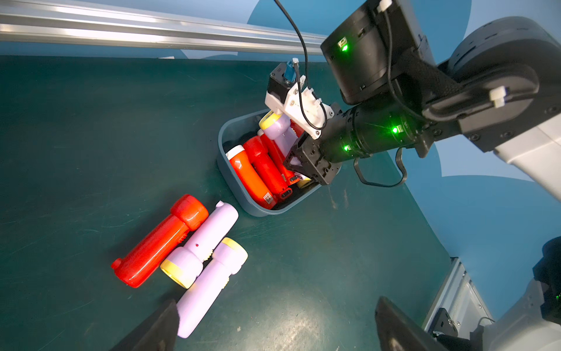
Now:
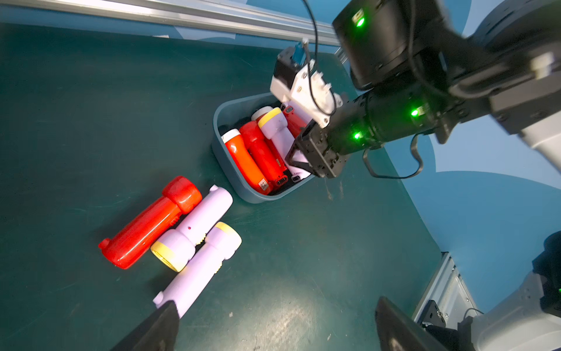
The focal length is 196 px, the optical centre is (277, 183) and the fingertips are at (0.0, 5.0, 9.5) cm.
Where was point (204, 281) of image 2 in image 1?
[211, 297]
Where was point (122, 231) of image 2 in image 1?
[133, 251]
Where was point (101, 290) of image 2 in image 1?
[114, 308]
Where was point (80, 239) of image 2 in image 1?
[94, 259]
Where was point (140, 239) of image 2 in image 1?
[150, 258]
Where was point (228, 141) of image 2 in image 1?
[233, 158]
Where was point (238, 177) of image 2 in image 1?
[243, 193]
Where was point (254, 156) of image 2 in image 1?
[258, 170]
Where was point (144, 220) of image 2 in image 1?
[154, 240]
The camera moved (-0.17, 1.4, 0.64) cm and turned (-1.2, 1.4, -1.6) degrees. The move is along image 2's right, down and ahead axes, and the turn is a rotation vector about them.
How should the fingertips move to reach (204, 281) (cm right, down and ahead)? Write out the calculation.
Match in image 1: (211, 297)
Lens distortion: small, but non-square pixels can throw off triangulation
Depth by eye ≈ 24.8 cm
Right of the camera ≈ -9.3 cm
Down from the camera ≈ 11.5 cm
Offset = (right, down, depth) - fingertips = (-9.3, 11.5, 24.8) - (0.0, 5.0, 9.5) = (-9.3, 6.5, 15.3) cm
Between the fingers? no
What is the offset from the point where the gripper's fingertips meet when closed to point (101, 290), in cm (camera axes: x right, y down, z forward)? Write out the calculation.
Match in image 1: (114, 308)
Lens distortion: small, but non-square pixels can throw off triangulation
Depth by eye ≈ 22.4 cm
Right of the camera ≈ -20.2 cm
Down from the camera ≈ 11.3 cm
Offset = (right, down, depth) - fingertips = (-20.2, 11.3, 22.4) - (0.0, 5.0, 9.5) = (-20.2, 6.3, 12.9) cm
Between the fingers? no
